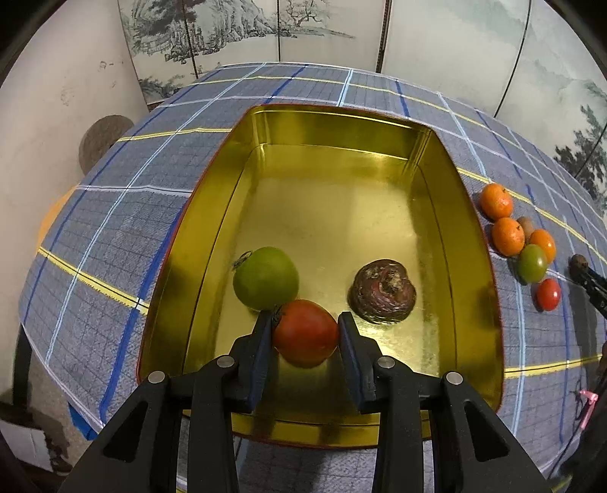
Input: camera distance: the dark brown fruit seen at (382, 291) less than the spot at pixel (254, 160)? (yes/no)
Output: Yes
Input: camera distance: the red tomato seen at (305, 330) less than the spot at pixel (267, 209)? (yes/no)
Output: Yes
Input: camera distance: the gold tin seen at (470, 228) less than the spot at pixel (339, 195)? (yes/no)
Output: Yes
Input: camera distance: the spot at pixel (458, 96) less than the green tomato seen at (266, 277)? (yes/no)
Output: No
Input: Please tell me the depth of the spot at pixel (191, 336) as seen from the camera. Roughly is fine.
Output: About 13 cm
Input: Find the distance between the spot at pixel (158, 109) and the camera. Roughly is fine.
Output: About 31 cm
